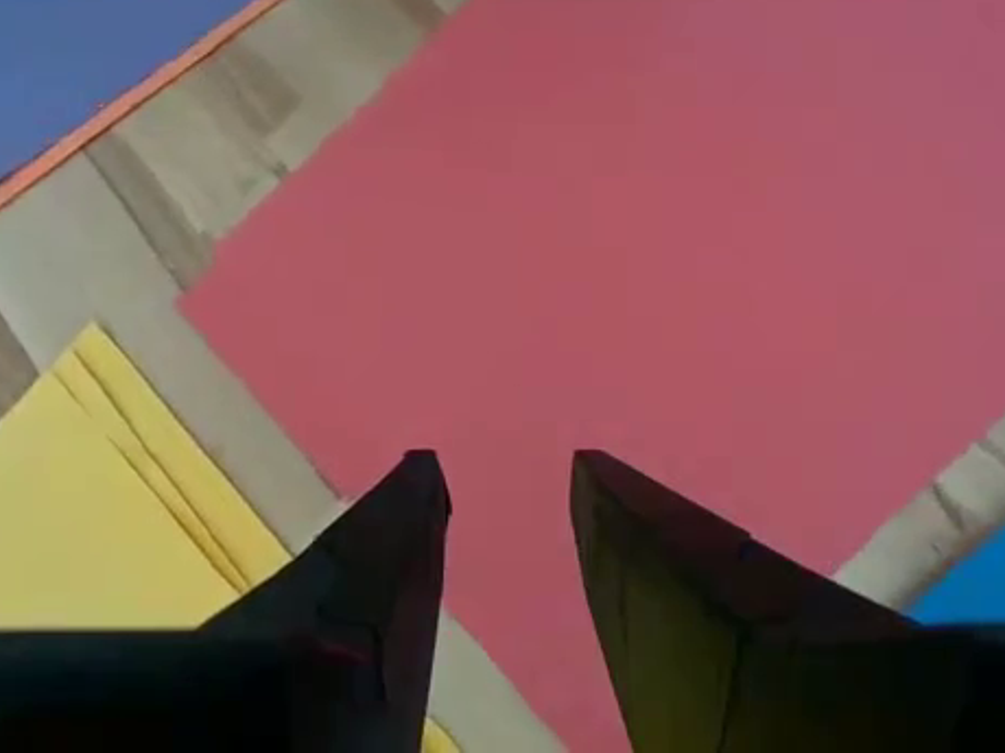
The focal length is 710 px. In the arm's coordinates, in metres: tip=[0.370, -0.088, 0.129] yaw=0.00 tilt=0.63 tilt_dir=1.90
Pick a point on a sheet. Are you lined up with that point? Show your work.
Sheet: at (717, 232)
Where the gripper would land, going straight down: (573, 511)
Error right in the image ≈ 0.053 m
Error up in the image ≈ 0.094 m
Image right, in the arm's axes = (cos(yaw), sin(yaw)) = (cos(0.00), sin(0.00)) = (1.000, 0.000)
Image up, in the arm's axes = (-sin(yaw), cos(yaw)) = (0.000, 1.000)
Move = error right * image right + error up * image up = 0.053 * (1.000, 0.000) + 0.094 * (0.000, 1.000) = (0.053, 0.094) m
Target = tip + move = (0.370, -0.088) + (0.053, 0.094) = (0.423, 0.006) m
Distance to move = sqrt(0.053^2 + 0.094^2) = 0.108 m
Lined up (within 0.02 m)? 0.108 >= 0.02, so no
